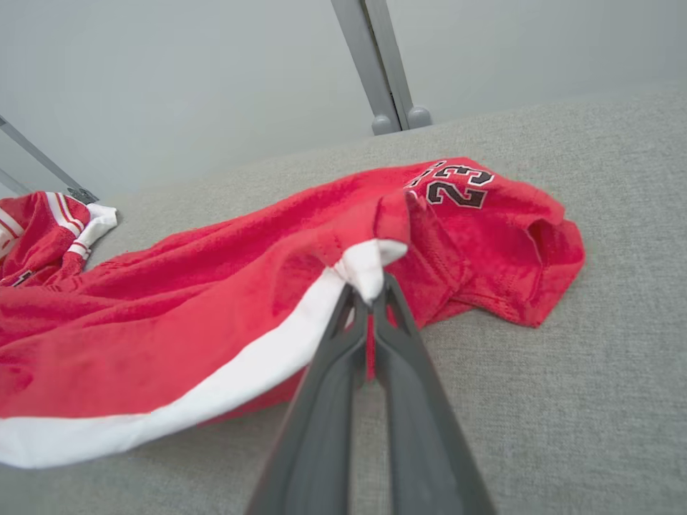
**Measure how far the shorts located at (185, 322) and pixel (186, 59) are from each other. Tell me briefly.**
About 26.4 inches apart.

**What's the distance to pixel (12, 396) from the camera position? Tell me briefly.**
6.1 inches.

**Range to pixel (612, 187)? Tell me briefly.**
About 8.3 inches from the camera.

